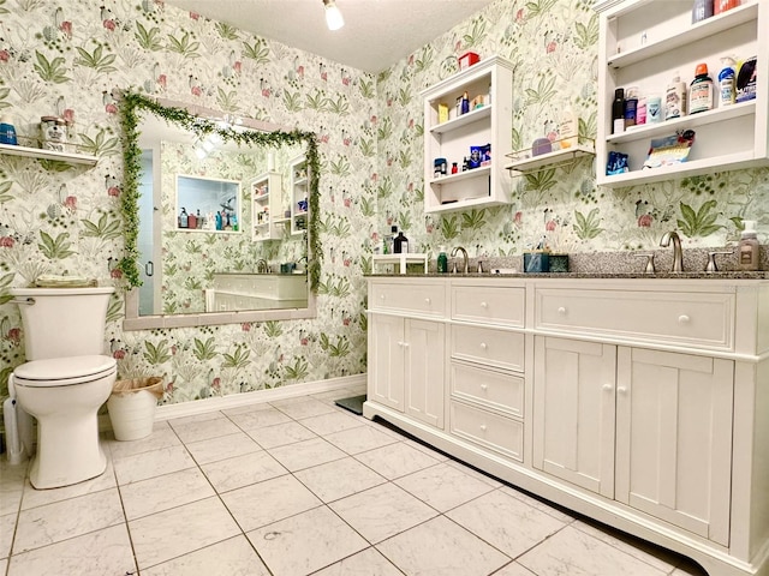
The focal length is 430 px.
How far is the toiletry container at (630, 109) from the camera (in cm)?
201.8
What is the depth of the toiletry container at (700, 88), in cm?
176.5
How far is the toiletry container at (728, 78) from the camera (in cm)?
169.7
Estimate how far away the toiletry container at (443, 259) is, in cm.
299.0
